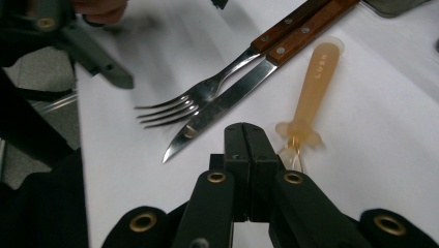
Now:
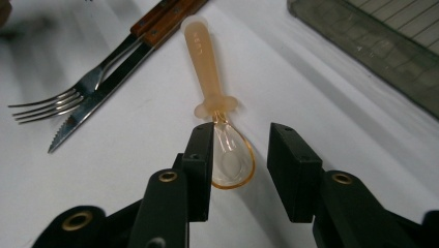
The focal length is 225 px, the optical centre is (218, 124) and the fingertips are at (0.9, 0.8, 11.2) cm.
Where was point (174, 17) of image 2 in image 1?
[303, 37]
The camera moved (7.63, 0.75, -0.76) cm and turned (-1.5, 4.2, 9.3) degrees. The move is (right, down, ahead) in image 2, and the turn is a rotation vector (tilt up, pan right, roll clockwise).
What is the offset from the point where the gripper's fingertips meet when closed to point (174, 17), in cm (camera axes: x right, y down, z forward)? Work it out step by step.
In image 1: (303, 37)
Lens distortion: small
Corrected for the turn = (303, 37) rotated by (1.5, -4.2, -9.3) degrees = (270, 21)
Parallax in x = 270 - 174 = 96 px
Pixels from centre = 270 - 218 = 52 px
Depth = (focal length × move right - pixels from centre × move ahead) / parallax = (225 × 7.63 - 52 × (-0.76)) / 96 = (1716.75 - (-39.52)) / 96 = 1756.27 / 96 = 18.3 cm
Right of the camera ≈ -3.6 cm
Down from the camera ≈ -8.9 cm
Offset = (right, down, depth) - fingertips = (-3.6, -8.9, 18.3) - (0.9, 0.8, 11.2) = (-4.5, -9.7, 7.1) cm
Between the fingers? no
